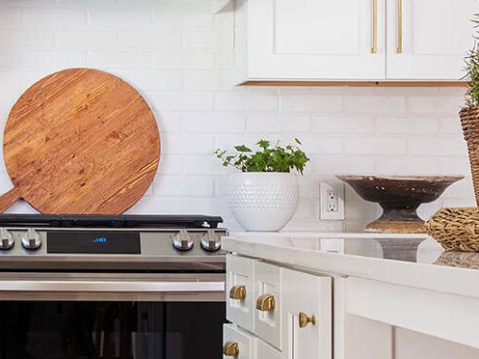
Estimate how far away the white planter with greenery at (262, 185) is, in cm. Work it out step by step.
Edge pixels: (217, 160), (309, 160)
Actual size ≈ 28.9 cm
Size in pixels = 309 − 217 = 92 px
Focal length ≈ 1400 px
Distance from the camera = focal length × actual size / size in pixels = 1400 × 28.9 / 92 = 439.8 cm
